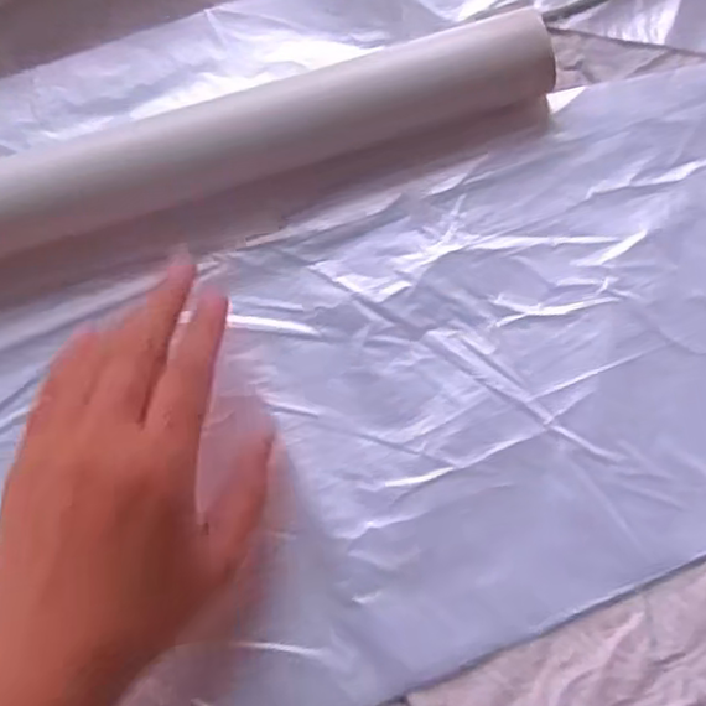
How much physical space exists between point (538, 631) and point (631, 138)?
21.1cm

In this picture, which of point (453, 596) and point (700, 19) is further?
point (700, 19)

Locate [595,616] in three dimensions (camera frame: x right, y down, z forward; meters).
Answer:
(0.094, 0.100, 0.337)

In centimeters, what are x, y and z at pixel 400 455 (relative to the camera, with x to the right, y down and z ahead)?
(2.0, 4.0, 35.2)

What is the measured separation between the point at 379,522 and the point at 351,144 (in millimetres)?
162

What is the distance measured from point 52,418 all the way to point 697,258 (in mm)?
262

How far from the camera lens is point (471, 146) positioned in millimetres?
372

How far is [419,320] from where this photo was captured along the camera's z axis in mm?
363

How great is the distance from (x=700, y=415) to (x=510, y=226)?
0.112 metres

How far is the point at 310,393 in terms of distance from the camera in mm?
363

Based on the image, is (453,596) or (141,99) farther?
(141,99)

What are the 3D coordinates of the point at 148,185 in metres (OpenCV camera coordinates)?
(-0.089, -0.075, 0.380)

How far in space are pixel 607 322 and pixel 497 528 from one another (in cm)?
9.6

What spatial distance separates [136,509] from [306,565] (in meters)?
0.081

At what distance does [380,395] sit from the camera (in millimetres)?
359

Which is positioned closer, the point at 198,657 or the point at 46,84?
the point at 198,657

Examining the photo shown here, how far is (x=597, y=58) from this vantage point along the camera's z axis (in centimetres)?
38.0

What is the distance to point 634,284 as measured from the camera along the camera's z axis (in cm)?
35.4

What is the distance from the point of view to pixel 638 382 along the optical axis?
1.146ft

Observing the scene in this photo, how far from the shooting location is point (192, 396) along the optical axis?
12.36 inches

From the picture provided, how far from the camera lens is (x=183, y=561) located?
11.82 inches
